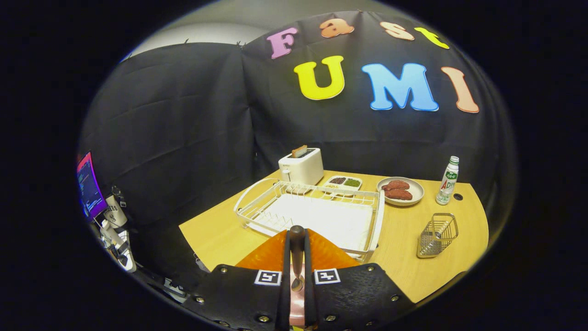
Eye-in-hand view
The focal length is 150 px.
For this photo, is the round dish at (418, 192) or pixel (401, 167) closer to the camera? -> the round dish at (418, 192)
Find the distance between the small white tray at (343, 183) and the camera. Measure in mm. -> 671 millimetres
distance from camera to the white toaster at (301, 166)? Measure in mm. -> 597 millimetres
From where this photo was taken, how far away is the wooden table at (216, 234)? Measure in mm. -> 420 millimetres
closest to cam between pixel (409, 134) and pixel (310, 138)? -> pixel (409, 134)
